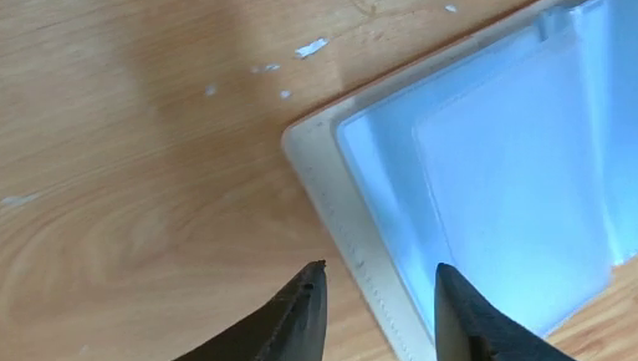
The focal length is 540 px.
From where the picture was taken, point 57,3 is about 5 inches away.
The distance between the lens and point 319,56 is 5 inches.
Between point 508,252 and point 62,25, the one that comes first in depth is point 62,25.
Of point 47,167 and point 115,330, the more remote from the camera is point 115,330.
The distance of point 319,56 from point 115,330 is about 4 inches.
The distance from the camera to point 443,232 is 6 inches.
